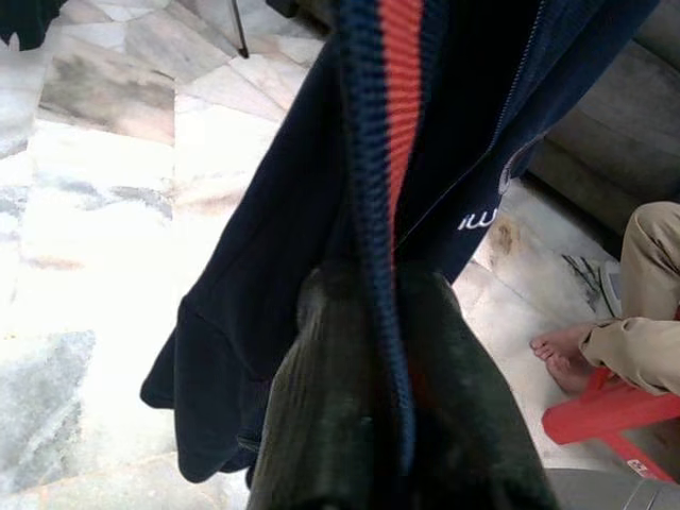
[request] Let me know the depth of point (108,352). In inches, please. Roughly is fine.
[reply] Maybe 29 in.
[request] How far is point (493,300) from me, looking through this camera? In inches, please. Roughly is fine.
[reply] Around 46 in.
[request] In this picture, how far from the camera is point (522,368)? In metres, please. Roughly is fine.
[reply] That's 1.07 m.
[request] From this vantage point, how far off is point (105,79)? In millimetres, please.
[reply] Its depth is about 1092 mm.
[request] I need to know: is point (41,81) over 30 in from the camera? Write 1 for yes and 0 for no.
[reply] 1
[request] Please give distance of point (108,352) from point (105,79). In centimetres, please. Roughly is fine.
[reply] Just about 74 cm.
